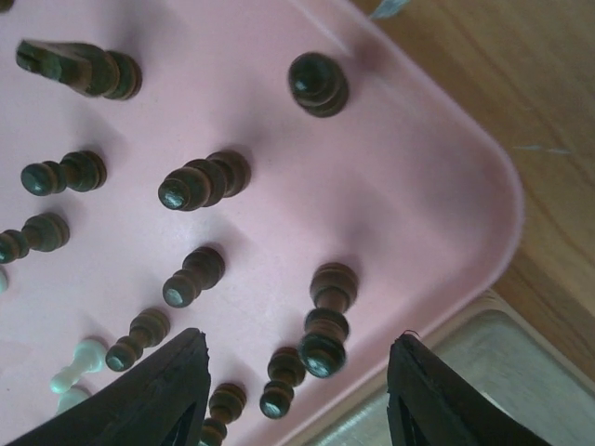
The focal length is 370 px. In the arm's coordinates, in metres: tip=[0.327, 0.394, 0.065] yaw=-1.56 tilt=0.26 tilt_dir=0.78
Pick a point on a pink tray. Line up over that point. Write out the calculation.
Pink tray: pixel (393, 188)
Spot straight below the gripper: (303, 348)
Offset right in the image ≈ 0.022 m
Offset up in the image ≈ 0.037 m
Image right, in the arm's axes = (cos(yaw), sin(yaw)) = (cos(-1.56), sin(-1.56)) = (0.011, -1.000)
Image up, in the arm's axes = (-sin(yaw), cos(yaw)) = (1.000, 0.011)
Move = offset right × image right + offset up × image up = 0.022 × (0.011, -1.000) + 0.037 × (1.000, 0.011) = (0.037, -0.022) m
Goal = tip + move = (0.327, 0.394) + (0.037, -0.022) = (0.364, 0.372) m
Distance to move = √(0.037² + (-0.022)²) = 0.043 m
Lined up before moving (within 0.02 m)? 0.043 ≥ 0.02, so no
